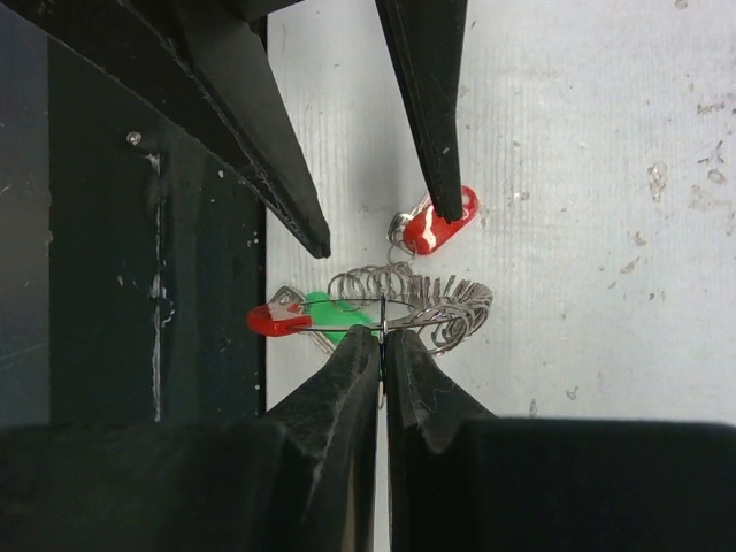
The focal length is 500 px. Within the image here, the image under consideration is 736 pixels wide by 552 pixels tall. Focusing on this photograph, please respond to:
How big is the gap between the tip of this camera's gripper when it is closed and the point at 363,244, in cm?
14.9

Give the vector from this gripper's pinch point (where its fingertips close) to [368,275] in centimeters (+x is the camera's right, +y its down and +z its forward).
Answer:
(-0.4, -1.8, 14.3)

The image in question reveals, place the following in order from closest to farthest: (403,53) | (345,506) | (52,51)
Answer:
(345,506), (403,53), (52,51)

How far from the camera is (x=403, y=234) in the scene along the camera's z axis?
287 millimetres

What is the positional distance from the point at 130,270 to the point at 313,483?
0.298m

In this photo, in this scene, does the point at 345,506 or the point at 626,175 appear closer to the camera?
the point at 345,506

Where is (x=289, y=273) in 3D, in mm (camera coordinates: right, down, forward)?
(-46, -2, 299)

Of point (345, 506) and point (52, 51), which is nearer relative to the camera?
point (345, 506)

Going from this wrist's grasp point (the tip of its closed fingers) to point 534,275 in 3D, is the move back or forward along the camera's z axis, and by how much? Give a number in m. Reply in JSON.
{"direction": "forward", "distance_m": 0.132}

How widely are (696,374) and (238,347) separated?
0.868ft

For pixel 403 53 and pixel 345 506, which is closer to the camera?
pixel 345 506

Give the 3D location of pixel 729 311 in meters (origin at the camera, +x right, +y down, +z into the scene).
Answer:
(0.203, 0.020, 0.268)

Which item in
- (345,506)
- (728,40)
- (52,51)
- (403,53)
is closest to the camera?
(345,506)

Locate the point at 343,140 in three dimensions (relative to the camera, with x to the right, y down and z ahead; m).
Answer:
(-0.014, -0.080, 0.295)

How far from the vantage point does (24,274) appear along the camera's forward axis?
319mm

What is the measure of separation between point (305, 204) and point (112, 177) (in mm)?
216

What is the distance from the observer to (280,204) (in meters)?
0.141

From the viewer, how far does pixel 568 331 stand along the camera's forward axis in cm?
27.9

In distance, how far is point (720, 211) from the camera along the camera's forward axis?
26.8 centimetres

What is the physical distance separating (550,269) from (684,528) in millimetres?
266

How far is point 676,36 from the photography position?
0.271m

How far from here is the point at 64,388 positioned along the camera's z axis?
0.316m

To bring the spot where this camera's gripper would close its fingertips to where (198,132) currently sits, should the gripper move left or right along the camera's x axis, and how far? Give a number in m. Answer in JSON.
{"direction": "left", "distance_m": 0.044}

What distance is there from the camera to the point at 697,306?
0.270 metres

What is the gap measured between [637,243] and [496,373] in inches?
4.28

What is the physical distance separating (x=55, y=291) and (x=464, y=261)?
0.251m

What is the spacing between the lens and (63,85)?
0.315 meters
